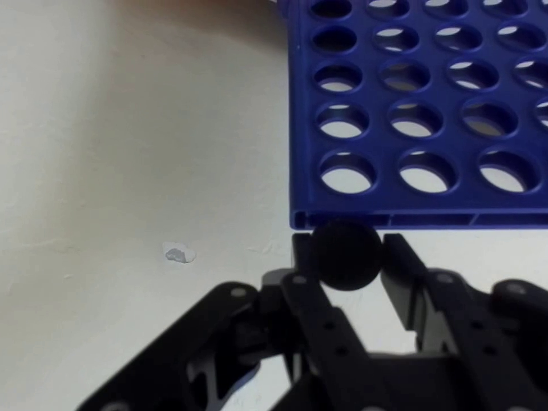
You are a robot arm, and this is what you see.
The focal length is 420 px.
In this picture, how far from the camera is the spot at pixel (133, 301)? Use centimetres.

The spot at pixel (133, 301) sits 23.5 cm from the camera.

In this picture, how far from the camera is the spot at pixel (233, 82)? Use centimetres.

The spot at pixel (233, 82) sits 36.2 cm from the camera.

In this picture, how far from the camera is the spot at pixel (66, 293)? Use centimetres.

The spot at pixel (66, 293) sits 22.0 cm from the camera.

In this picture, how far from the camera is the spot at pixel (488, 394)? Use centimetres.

The spot at pixel (488, 394) sits 7.4 cm from the camera.

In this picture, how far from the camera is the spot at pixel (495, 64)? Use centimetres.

The spot at pixel (495, 64) sits 21.9 cm from the camera.

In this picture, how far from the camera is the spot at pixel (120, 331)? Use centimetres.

The spot at pixel (120, 331) sits 22.4 cm from the camera.

